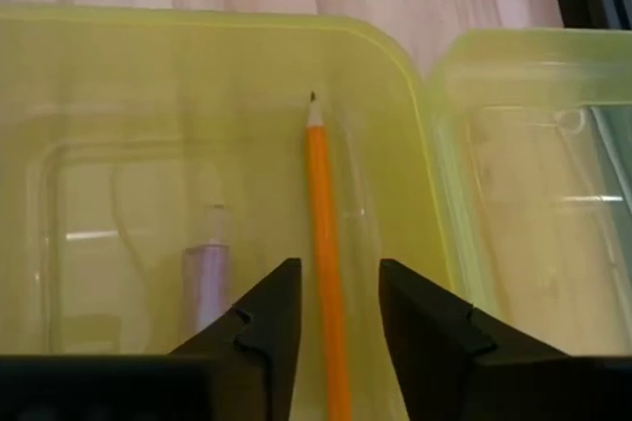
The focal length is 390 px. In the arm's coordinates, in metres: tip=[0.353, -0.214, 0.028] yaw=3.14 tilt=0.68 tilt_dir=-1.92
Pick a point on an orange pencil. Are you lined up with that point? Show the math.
Orange pencil: pixel (319, 194)
Going straight down, the gripper lands at: (322, 280)
Offset right in the picture ≈ -0.001 m
Offset up in the picture ≈ 0.029 m
Picture right, in the arm's axes = (cos(yaw), sin(yaw)) = (cos(3.14), sin(3.14)) = (-1.000, 0.002)
Picture up, in the arm's axes = (-sin(yaw), cos(yaw)) = (-0.002, -1.000)
Move = offset right × picture right + offset up × picture up = -0.001 × (-1.000, 0.002) + 0.029 × (-0.002, -1.000) = (0.001, -0.029) m
New position = tip + move = (0.353, -0.214) + (0.001, -0.029) = (0.354, -0.243) m
Distance to move = √(0.001² + (-0.029)²) = 0.029 m
Lined up (within 0.02 m)? 0.029 ≥ 0.02, so no
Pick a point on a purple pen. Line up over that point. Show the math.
Purple pen: pixel (208, 277)
Going straight down, the gripper lands at: (322, 280)
Offset right in the picture ≈ -0.036 m
Offset up in the picture ≈ 0.000 m
Picture right, in the arm's axes = (cos(yaw), sin(yaw)) = (cos(3.14), sin(3.14)) = (-1.000, 0.002)
Picture up, in the arm's axes = (-sin(yaw), cos(yaw)) = (-0.002, -1.000)
Move = offset right × picture right + offset up × picture up = -0.036 × (-1.000, 0.002) + 0.000 × (-0.002, -1.000) = (0.036, 0.000) m
New position = tip + move = (0.353, -0.214) + (0.036, 0.000) = (0.389, -0.214) m
Distance to move = √(0.036² + 0.000²) = 0.036 m
Lined up before moving (within 0.02 m)? 0.036 ≥ 0.02, so no
